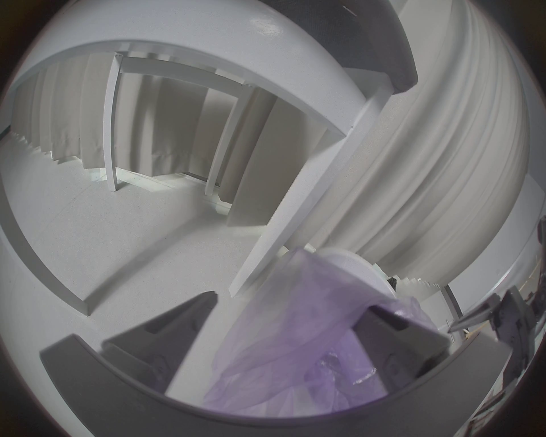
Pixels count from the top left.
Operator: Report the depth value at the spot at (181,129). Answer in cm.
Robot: 37.5 centimeters.
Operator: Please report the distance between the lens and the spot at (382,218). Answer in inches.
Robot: 15.1 inches.
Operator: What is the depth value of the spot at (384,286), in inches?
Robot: 7.7 inches.
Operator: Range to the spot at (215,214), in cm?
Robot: 47.8 centimeters.
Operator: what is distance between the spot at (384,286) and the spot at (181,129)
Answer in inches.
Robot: 25.2 inches.
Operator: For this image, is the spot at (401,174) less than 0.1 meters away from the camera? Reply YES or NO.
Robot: NO.
